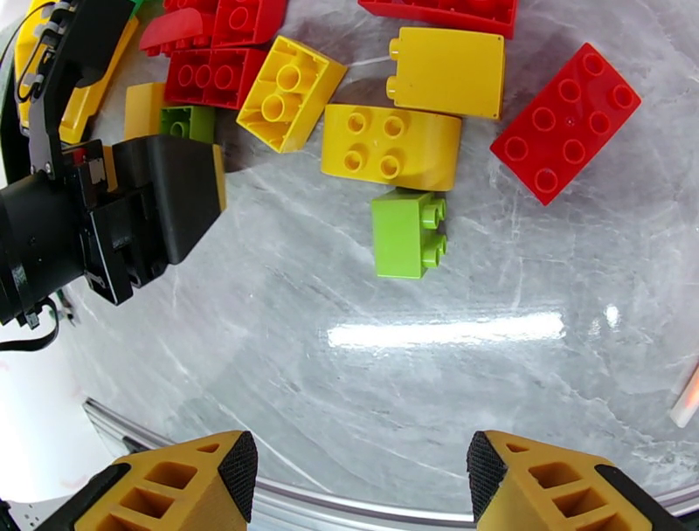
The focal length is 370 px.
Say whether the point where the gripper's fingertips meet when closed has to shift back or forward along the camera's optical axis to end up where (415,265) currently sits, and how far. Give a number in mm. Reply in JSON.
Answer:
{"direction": "forward", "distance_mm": 53}

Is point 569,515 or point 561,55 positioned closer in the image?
point 569,515

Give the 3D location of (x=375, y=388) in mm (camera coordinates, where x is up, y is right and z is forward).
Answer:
(-71, 9, 211)

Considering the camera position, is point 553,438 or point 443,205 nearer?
point 443,205

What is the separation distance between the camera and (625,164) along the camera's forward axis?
0.121m

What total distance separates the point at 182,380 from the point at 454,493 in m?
0.254

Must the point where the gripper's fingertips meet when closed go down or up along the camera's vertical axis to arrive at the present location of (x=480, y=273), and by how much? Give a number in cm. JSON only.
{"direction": "up", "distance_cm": 4.6}

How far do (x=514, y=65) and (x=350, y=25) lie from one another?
0.078m

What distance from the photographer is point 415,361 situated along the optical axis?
0.194m

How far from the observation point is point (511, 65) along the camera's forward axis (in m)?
0.128

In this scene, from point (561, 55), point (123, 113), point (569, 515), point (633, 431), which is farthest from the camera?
point (123, 113)

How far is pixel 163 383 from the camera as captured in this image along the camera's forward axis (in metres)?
0.323

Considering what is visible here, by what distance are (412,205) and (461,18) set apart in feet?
0.256

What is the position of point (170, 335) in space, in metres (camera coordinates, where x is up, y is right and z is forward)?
(-0.059, -0.164, 0.285)

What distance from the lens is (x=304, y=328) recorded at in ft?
0.712

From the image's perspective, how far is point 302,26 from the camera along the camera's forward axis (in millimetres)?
156

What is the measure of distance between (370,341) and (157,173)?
0.455ft

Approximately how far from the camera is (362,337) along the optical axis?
7.96 inches

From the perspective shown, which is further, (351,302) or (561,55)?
(351,302)

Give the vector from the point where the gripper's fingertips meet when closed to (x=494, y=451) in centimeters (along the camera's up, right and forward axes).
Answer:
(0.6, 2.9, -1.6)

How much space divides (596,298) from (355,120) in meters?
0.135

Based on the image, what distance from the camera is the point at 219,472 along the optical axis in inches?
2.62

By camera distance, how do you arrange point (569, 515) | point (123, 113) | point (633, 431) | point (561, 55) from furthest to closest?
point (123, 113) → point (633, 431) → point (561, 55) → point (569, 515)

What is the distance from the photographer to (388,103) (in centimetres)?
15.5

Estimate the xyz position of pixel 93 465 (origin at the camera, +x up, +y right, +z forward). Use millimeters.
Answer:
(-443, -601, 552)

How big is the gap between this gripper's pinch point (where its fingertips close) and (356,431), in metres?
0.153

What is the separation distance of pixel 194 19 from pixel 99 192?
4.03 inches
